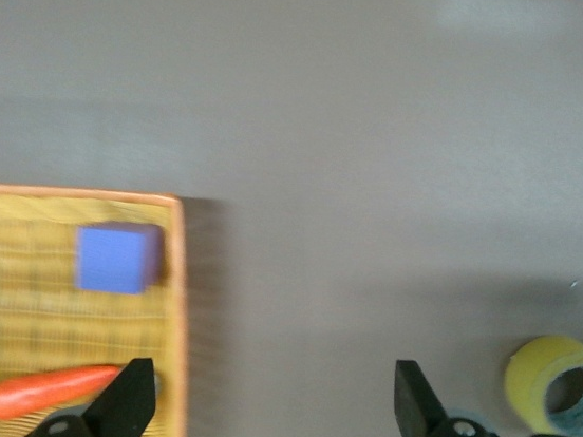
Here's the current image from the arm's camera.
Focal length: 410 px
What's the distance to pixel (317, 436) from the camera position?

46.2 cm

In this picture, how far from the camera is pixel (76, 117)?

45.2 cm

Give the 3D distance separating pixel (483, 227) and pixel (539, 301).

10.6 cm

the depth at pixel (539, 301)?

44.7 cm

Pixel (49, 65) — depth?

45.0 cm

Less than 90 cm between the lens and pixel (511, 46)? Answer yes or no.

Yes

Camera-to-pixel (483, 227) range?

44.5 cm

